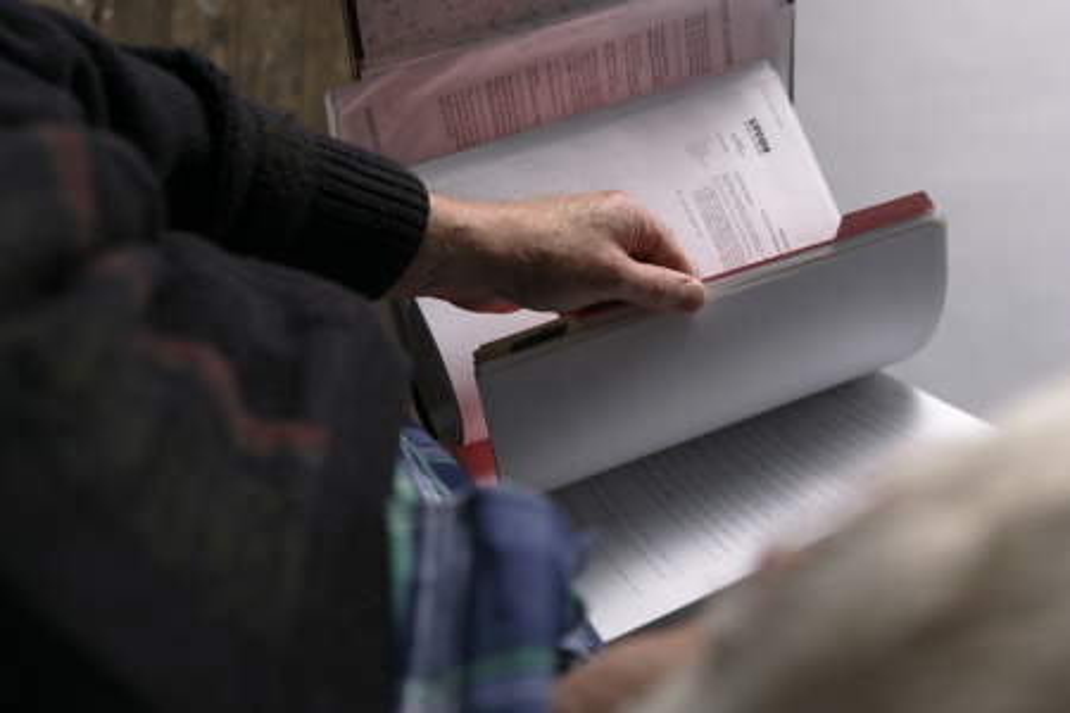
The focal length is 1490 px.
Let me know the depth of the spot at pixel 203,286. Report lengths in cm.

around 54.6 cm

Tell me how far into the scene the book page at 712,357 sits, measured from the camera. Report lengths in cm.

around 84.9 cm

Give me the depth of the spot at pixel 588,286. Report lengths in cm.

around 86.1 cm

Which has more distance from the camera: the spot at pixel 714,51 or the document with text at 743,493?

the spot at pixel 714,51

Looking at this photo, what's the depth of the spot at pixel 374,376, in cm?

around 58.6 cm

Could you work out the distance between the book page at 712,357 and the document with text at 743,493, in cm?

around 8.1 cm

